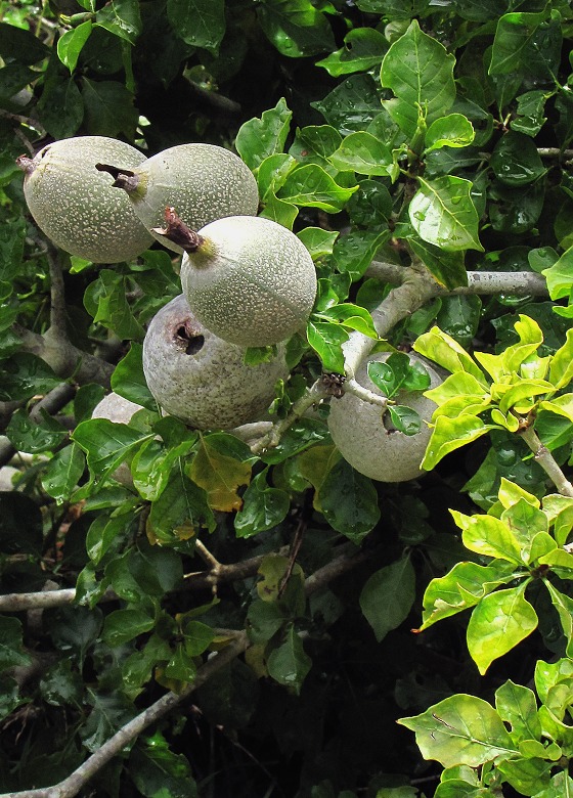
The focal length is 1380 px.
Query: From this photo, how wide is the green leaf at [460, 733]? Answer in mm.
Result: About 36 millimeters, judging by the image.
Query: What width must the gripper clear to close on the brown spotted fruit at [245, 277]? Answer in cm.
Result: About 5.9 centimeters.
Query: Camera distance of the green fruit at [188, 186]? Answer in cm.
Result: Its depth is about 67.4 centimeters.
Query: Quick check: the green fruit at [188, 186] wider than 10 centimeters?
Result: No
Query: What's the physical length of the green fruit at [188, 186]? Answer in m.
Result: About 0.078 meters.
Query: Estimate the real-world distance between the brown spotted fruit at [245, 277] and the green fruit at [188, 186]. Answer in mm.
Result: I get 66 millimeters.
